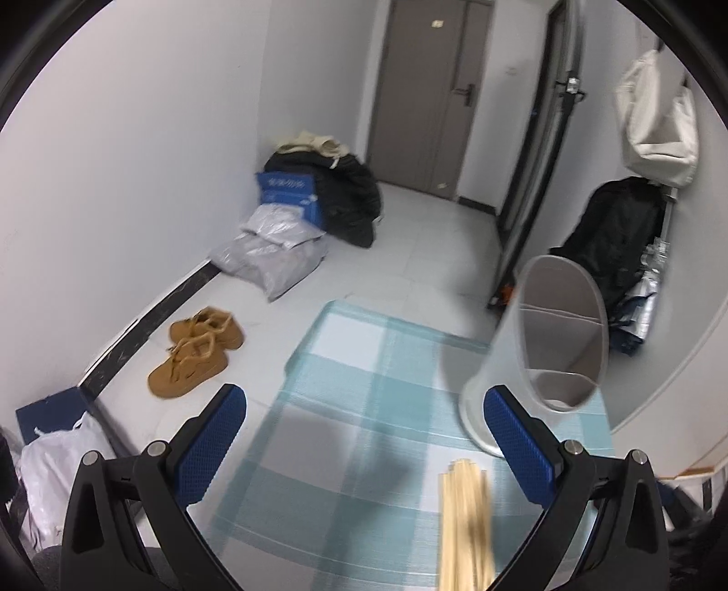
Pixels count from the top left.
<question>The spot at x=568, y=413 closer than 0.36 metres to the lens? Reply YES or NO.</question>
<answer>YES</answer>
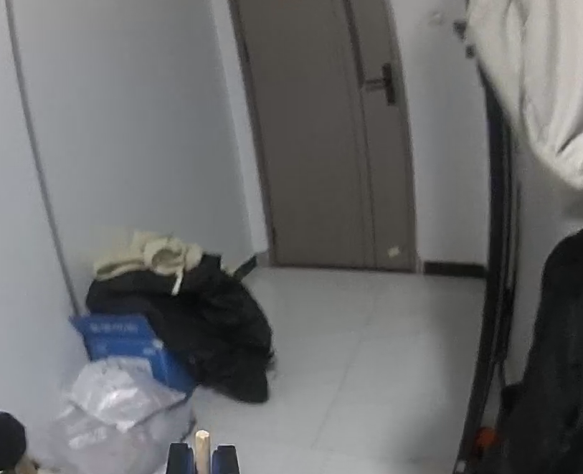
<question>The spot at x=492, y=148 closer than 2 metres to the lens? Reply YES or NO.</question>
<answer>YES</answer>
